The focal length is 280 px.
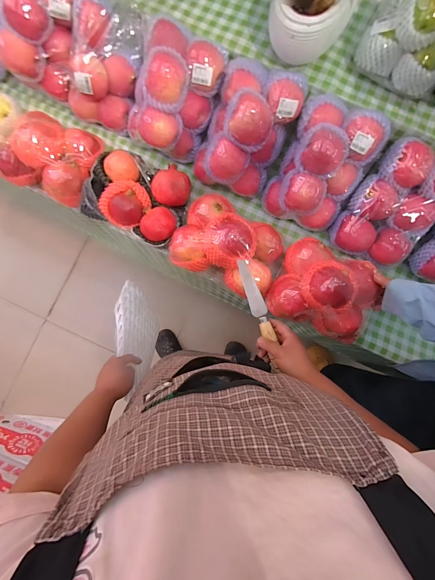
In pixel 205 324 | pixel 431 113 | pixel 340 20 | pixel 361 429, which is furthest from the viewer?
pixel 205 324

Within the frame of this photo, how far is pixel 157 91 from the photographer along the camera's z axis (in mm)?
542

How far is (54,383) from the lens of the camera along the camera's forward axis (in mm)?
1475

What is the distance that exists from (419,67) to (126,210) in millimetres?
630

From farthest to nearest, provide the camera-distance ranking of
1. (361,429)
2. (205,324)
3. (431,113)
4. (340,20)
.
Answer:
(205,324), (431,113), (340,20), (361,429)

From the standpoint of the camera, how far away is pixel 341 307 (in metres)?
0.57

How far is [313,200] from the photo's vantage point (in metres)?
0.58

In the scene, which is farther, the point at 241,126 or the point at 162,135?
the point at 162,135

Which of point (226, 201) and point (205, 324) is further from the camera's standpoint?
point (205, 324)

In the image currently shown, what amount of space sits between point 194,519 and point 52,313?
59.48 inches

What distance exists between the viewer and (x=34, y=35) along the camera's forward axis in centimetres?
59.2

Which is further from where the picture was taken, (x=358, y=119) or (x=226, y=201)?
(x=226, y=201)

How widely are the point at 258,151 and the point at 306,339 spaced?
77.1cm

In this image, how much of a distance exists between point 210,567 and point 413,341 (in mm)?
735

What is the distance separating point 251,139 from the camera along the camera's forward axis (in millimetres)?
554

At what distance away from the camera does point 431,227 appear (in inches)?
25.40

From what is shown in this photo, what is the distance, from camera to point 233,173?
24.61 inches

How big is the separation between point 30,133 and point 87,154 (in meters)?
0.12

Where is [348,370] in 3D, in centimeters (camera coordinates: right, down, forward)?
(55.1, 33.7, 117.0)

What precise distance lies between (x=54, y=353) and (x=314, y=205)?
1.47 m

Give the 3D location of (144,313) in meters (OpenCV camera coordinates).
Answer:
(-0.191, 0.062, 0.722)

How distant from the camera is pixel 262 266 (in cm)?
63.2

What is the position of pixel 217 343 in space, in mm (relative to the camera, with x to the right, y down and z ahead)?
(0, 280, 1453)
